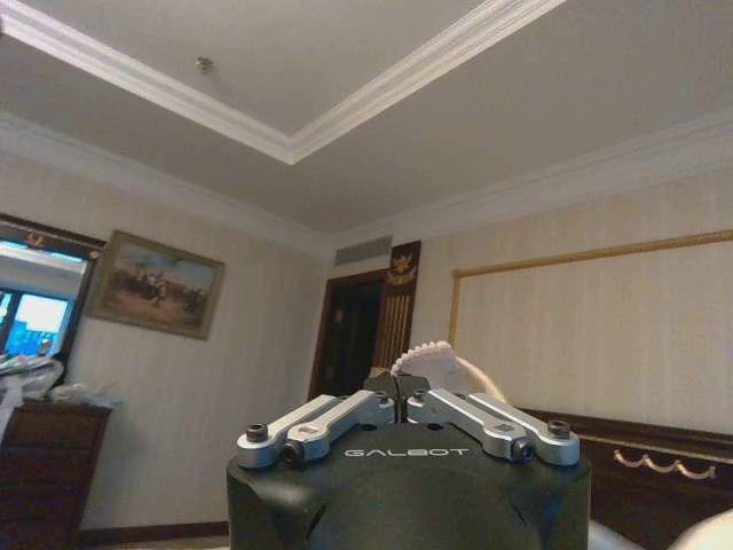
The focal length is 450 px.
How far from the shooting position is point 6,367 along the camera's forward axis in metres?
2.42

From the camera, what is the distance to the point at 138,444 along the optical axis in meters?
3.10

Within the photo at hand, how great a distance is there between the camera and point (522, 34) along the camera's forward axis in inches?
65.46

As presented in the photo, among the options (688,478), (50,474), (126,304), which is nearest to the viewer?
(688,478)

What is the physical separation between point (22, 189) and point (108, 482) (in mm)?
1974

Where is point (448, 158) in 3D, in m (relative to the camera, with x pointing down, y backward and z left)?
(-0.699, -2.585, -0.453)

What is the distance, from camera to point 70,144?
9.797 feet

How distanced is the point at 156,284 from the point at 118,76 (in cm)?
146.8

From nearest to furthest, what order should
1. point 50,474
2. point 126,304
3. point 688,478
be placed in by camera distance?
point 688,478
point 50,474
point 126,304

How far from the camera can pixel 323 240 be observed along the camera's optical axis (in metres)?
4.23

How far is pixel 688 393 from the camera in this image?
179.1 centimetres

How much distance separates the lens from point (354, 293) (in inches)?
154.90

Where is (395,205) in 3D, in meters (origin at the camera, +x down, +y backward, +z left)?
(-0.554, -3.343, -0.196)

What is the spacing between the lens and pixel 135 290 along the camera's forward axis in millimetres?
3178

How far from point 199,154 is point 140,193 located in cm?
65.3

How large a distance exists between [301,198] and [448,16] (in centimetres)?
192.2

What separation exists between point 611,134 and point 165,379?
3187 mm

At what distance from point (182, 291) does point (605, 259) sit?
2.82m

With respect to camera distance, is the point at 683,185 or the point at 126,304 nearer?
the point at 683,185

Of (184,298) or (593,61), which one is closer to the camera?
(593,61)

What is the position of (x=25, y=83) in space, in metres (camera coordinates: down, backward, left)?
(-1.062, -2.408, 1.845)

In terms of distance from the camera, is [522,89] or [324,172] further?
[324,172]

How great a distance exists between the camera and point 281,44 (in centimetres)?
204.8
